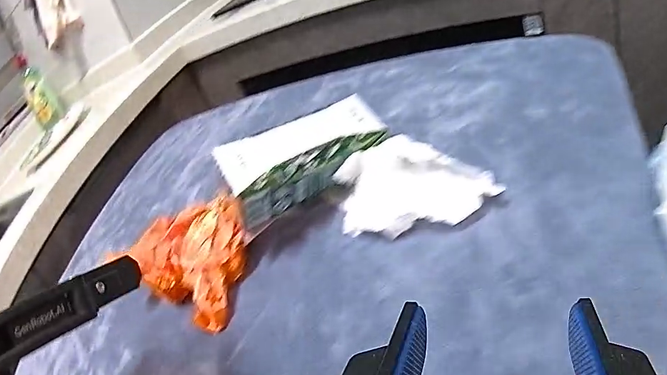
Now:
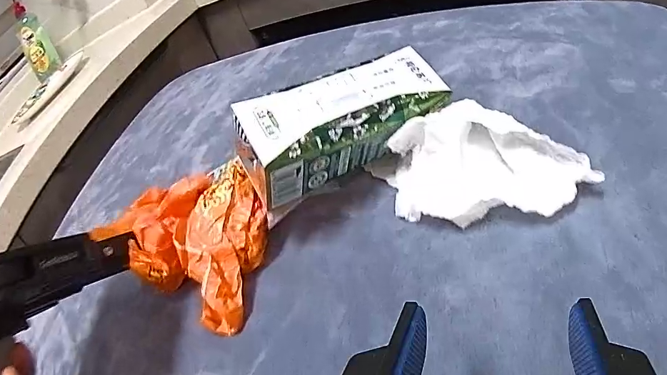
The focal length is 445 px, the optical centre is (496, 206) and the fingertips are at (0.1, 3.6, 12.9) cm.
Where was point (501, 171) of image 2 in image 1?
[424, 191]
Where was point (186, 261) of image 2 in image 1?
[181, 274]
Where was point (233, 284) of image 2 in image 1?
[219, 290]
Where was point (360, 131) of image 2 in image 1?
[311, 166]
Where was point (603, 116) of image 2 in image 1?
[517, 141]
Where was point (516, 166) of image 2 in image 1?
[434, 186]
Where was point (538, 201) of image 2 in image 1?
[449, 213]
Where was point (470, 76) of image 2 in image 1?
[412, 115]
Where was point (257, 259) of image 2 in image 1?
[238, 271]
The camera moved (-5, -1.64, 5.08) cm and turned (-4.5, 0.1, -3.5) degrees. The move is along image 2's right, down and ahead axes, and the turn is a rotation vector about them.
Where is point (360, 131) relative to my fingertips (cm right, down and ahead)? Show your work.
Match in image 1: (311, 166)
Lens distortion: too large to triangulate
Depth by eye ≈ 22.0 cm
Right of the camera ≈ -7.1 cm
Down from the camera ≈ -3.9 cm
Offset = (right, down, depth) - fingertips = (-7.1, -3.9, 22.0) - (0.1, 3.6, 12.9) = (-7.2, -7.5, 9.1) cm
Between the fingers? no
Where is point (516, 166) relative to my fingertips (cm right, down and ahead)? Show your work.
Match in image 1: (434, 186)
Lens distortion: small
Without the rotation = (434, 186) rotated by (4.5, -0.1, 3.5) degrees = (435, 147)
Shift in x = 435 - 516 = -81 px
Pixels from centre = 435 - 496 = -61 px
Depth = (focal length · move right - pixels from centre · move ahead) / shift = (445 · (-5) - (-61) · 5.08) / (-81) = (-2225 - (-309.88)) / (-81) = -1915.12 / (-81) = 23.6 cm
Right of the camera = (x - centre x) · depth / focal length = (516 - 496) · 23.6 / 445 = 1.1 cm
Down from the camera = (y - centre y) · depth / focal length = (166 - 206) · 23.6 / 445 = -2.1 cm
Offset = (right, down, depth) - fingertips = (1.1, -2.1, 23.6) - (0.1, 3.6, 12.9) = (1.0, -5.7, 10.7) cm
Between the fingers? no
